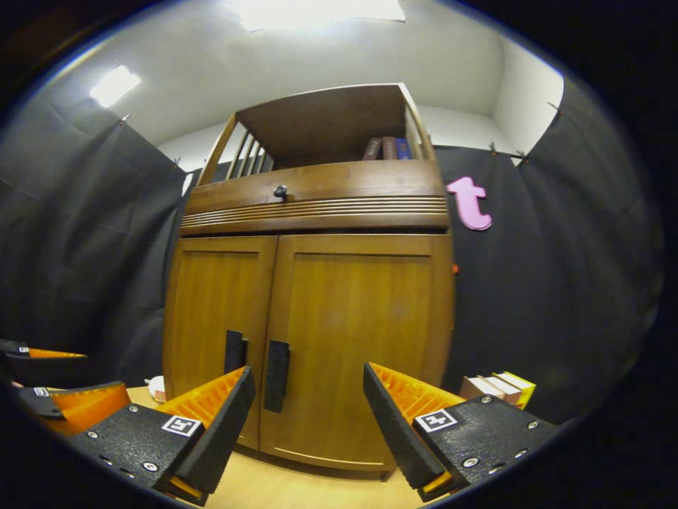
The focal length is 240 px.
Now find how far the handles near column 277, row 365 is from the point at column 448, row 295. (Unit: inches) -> 11.1 inches.
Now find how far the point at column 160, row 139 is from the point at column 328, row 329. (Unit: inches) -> 134.8 inches.
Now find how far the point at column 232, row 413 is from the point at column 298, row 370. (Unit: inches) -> 10.5 inches.
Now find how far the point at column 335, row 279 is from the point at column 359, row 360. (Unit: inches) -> 5.8 inches.
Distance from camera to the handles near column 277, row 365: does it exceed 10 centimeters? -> Yes.
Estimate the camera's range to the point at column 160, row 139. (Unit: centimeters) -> 199.5 centimeters.
